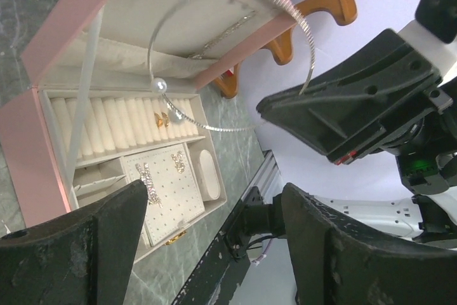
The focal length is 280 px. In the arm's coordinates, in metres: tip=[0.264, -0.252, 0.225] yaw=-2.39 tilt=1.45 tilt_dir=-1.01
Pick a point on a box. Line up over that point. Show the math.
Box: at (52, 194)
Spot straight below the gripper: (24, 225)
Error right in the picture ≈ -0.013 m, after correcting for the viewing angle (in raw pixels, the point is right of the landing spot)
Error up in the picture ≈ 0.017 m
Picture right, in the arm's axes = (cos(yaw), sin(yaw)) = (cos(-2.39), sin(-2.39)) = (-0.731, -0.683)
Picture up, in the arm's axes = (-sin(yaw), cos(yaw)) = (0.683, -0.731)
Move = error right × picture right + error up × picture up = -0.013 × (-0.731, -0.683) + 0.017 × (0.683, -0.731) = (0.021, -0.004) m
New position = tip + move = (0.264, -0.252) + (0.021, -0.004) = (0.285, -0.256) m
Length of the move = √(0.021² + (-0.004)²) = 0.021 m
Lined up before moving (within 0.02 m)? 0.021 ≥ 0.02, so no
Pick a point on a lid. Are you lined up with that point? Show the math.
Lid: at (211, 23)
Spot straight below the gripper: (24, 225)
Error right in the picture ≈ 0.039 m
Error up in the picture ≈ 0.195 m
Picture right, in the arm's axes = (cos(yaw), sin(yaw)) = (cos(-2.39), sin(-2.39)) = (-0.731, -0.683)
Picture up, in the arm's axes = (-sin(yaw), cos(yaw)) = (0.683, -0.731)
Move = error right × picture right + error up × picture up = 0.039 × (-0.731, -0.683) + 0.195 × (0.683, -0.731) = (0.105, -0.169) m
New position = tip + move = (0.264, -0.252) + (0.105, -0.169) = (0.369, -0.421) m
Length of the move = √(0.105² + (-0.169)²) = 0.199 m
Lined up (within 0.02 m)? 0.199 ≥ 0.02, so no
